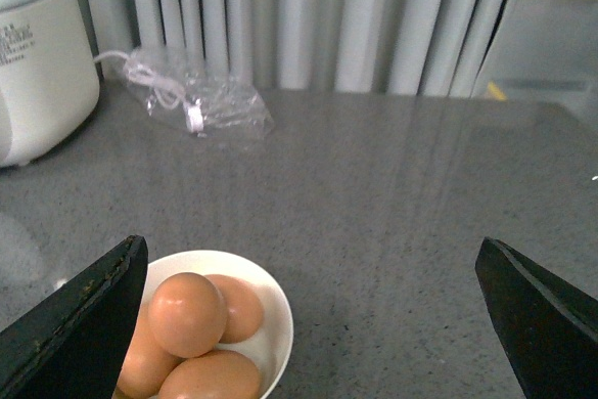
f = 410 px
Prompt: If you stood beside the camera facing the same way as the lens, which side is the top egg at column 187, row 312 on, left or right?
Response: Left

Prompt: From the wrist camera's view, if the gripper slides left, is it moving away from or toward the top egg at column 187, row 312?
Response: Toward

